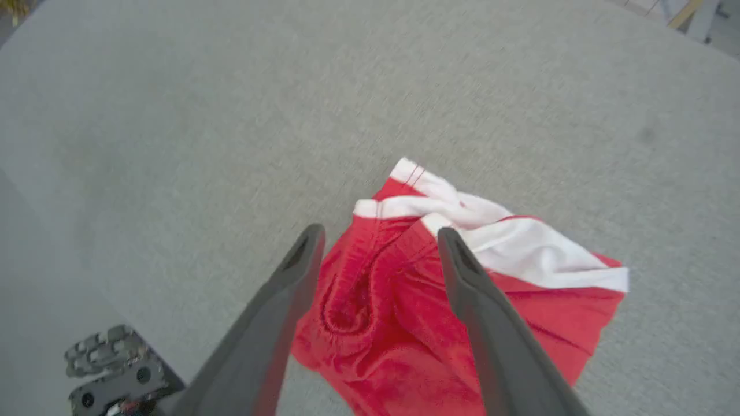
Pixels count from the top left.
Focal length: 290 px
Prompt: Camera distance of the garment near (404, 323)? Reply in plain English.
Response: Seen from the camera, the garment near (404, 323) lies at a depth of 0.162 m.

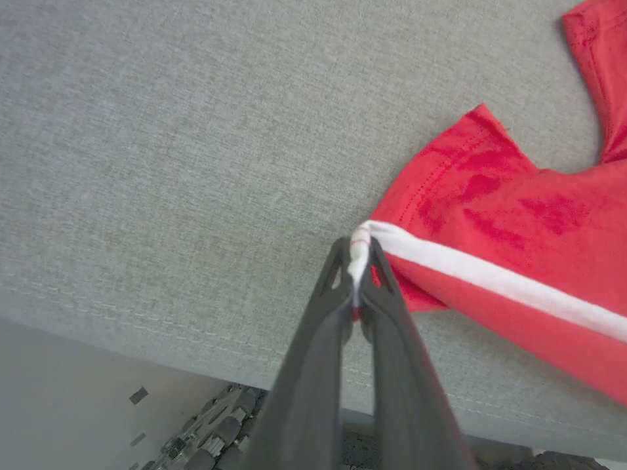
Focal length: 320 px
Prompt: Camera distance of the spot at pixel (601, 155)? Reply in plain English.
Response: Seen from the camera, the spot at pixel (601, 155) lies at a depth of 0.182 m.

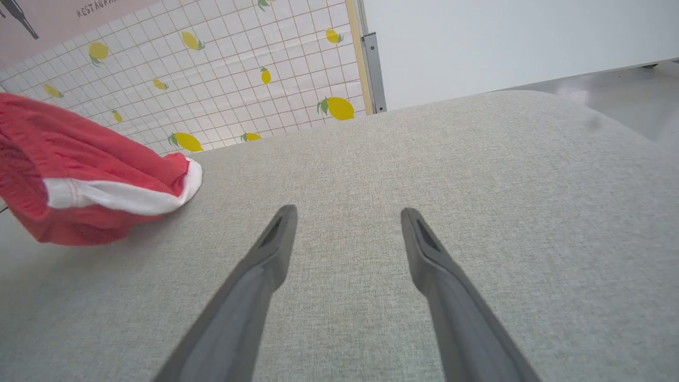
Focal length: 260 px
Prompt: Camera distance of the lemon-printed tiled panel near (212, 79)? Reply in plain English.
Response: Seen from the camera, the lemon-printed tiled panel near (212, 79) lies at a depth of 0.737 m.

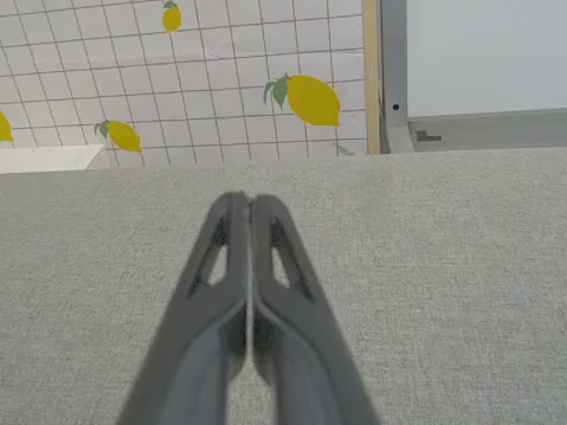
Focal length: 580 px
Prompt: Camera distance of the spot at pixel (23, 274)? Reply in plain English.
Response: Seen from the camera, the spot at pixel (23, 274) lies at a depth of 0.322 m.

